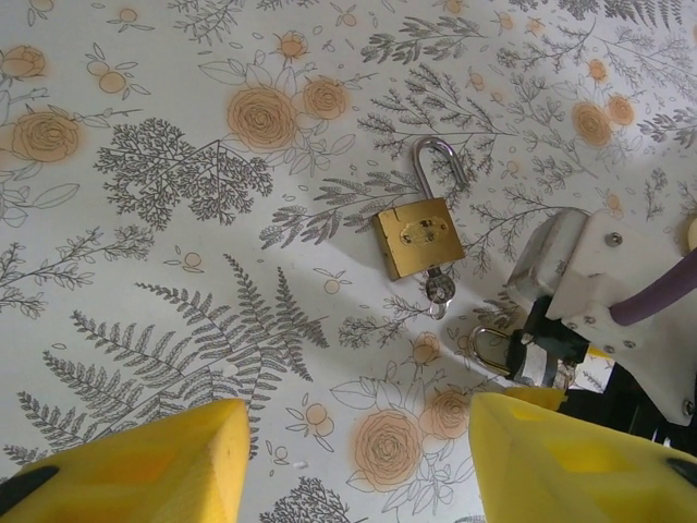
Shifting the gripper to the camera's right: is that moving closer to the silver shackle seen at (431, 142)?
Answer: Yes.
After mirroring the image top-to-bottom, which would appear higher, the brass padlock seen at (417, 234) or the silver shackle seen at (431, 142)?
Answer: The brass padlock.
